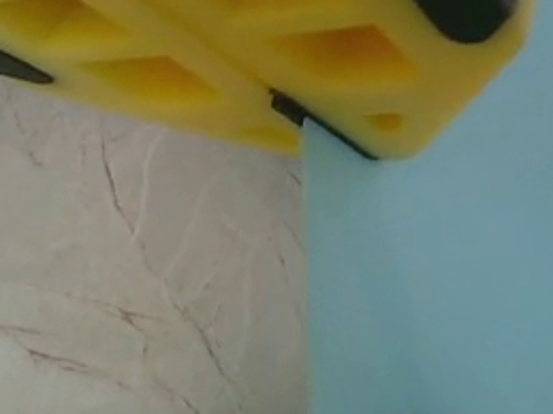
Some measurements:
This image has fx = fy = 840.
In this picture, how far from the camera is the surface at x=103, y=73 (cm)?
7.4 centimetres
How far does the surface at x=144, y=378 lie from the point of view of this shot (cm)?
11.8 centimetres
I'm wondering how far the surface at x=449, y=188 is from the surface at x=13, y=261. Give it in cm.
6.2 centimetres
Estimate how far from the lens the surface at x=449, y=188 is. Give it in cm.
12.5 centimetres
Along the viewing direction, how far away is the surface at x=522, y=152 (cm)?
13.3 centimetres
Estimate how far from the lens the surface at x=532, y=116 is. Give it in cm.
13.5 centimetres
The surface at x=197, y=284 is how far from the camera (cm)?
12.3 centimetres
